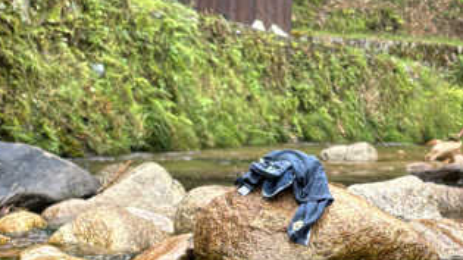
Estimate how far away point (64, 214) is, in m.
8.65
